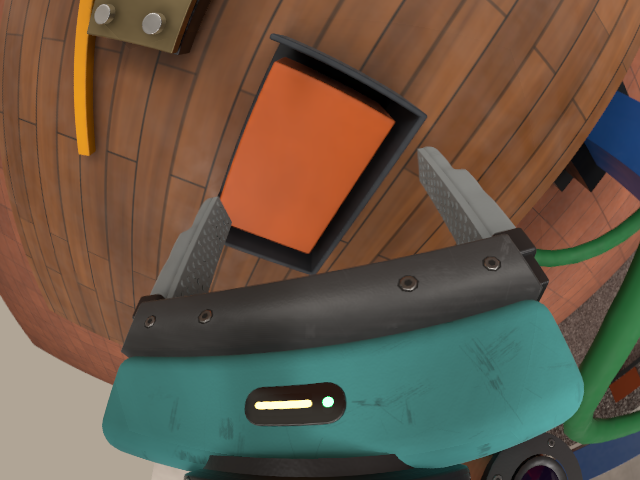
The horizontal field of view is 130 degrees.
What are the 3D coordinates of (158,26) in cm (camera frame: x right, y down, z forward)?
(-13.3, -17.6, 15.8)

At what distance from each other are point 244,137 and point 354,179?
99 mm

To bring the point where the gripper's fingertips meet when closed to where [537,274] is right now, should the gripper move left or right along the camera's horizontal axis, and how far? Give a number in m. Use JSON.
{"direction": "right", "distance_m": 0.063}

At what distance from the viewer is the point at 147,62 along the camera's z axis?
21.7 centimetres

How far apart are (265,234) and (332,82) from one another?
6.12 inches

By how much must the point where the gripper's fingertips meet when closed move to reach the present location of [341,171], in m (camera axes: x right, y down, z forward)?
(0.019, -0.029, 0.083)

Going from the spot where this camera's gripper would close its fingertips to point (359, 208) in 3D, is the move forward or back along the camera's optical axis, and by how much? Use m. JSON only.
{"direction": "forward", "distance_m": 0.095}

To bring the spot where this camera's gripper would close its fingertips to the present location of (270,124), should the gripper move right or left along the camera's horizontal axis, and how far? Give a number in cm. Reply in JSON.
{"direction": "left", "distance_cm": 3.7}

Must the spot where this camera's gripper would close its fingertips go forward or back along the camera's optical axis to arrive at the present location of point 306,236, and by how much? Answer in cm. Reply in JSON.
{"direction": "forward", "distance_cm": 12.8}

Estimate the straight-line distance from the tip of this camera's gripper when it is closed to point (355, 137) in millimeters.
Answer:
87

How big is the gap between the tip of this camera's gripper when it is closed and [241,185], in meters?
0.114

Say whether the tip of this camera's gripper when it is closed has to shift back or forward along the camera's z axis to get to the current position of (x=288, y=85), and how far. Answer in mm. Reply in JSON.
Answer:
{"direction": "forward", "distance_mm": 35}

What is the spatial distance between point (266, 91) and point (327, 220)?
129mm

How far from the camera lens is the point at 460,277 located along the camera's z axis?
5.7 cm

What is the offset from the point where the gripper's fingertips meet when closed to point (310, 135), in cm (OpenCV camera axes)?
(-0.6, -5.3, 6.2)

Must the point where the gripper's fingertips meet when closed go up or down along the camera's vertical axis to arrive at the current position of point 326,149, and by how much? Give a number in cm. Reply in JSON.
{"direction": "up", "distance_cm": 4.4}

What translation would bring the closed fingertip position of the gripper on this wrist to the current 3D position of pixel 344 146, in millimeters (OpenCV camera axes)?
(21, -46, 68)

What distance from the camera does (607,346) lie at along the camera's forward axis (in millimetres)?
171

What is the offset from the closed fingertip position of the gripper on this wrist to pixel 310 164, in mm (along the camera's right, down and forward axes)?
(-7, -33, 78)

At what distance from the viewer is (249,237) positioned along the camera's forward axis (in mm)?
290
